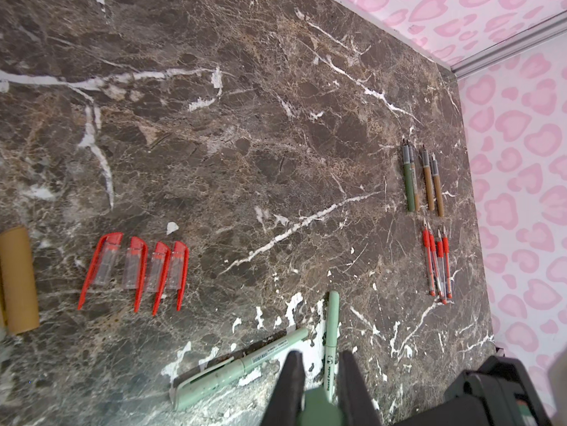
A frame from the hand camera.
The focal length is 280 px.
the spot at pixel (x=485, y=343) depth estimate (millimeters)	634
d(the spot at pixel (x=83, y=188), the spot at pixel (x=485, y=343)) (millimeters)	821
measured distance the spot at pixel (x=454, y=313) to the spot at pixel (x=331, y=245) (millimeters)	387
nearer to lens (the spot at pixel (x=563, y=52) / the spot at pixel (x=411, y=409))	spot at pixel (x=411, y=409)
